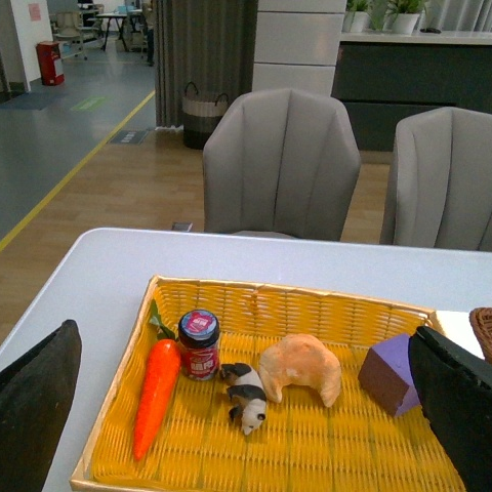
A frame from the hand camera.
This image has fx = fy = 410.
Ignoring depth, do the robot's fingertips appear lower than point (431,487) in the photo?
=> No.
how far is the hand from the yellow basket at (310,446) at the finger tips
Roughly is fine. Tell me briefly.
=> About 15 in.
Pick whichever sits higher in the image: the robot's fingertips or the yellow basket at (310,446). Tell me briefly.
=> The robot's fingertips are higher in the image.
